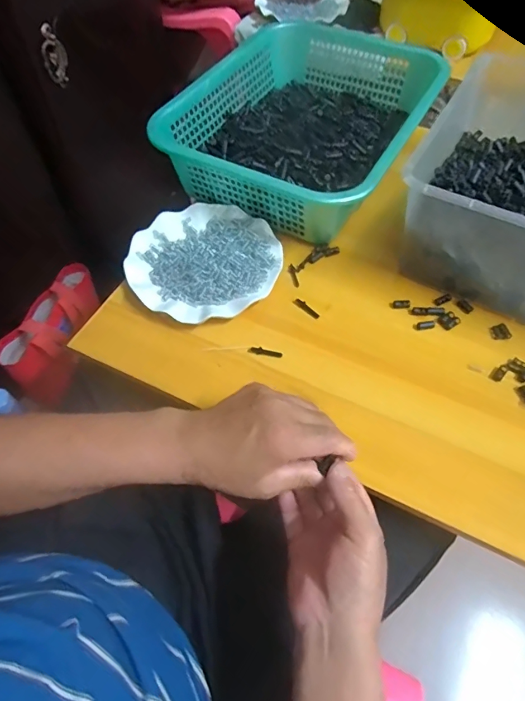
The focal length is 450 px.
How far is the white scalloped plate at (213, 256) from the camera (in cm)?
54.9
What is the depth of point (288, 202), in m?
0.598
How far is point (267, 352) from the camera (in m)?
0.492
